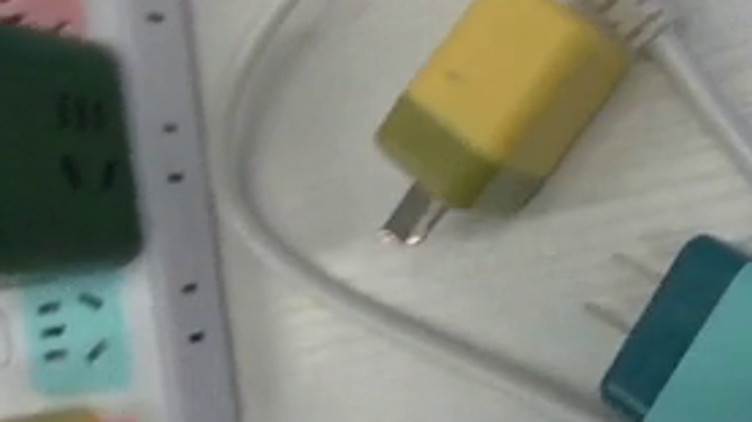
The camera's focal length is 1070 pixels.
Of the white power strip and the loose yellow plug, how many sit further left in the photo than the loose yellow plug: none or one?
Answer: one
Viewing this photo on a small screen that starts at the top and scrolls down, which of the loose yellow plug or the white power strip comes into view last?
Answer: the white power strip
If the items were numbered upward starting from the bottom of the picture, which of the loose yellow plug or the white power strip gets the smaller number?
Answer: the white power strip
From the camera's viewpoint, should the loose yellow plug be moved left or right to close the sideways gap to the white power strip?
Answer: left
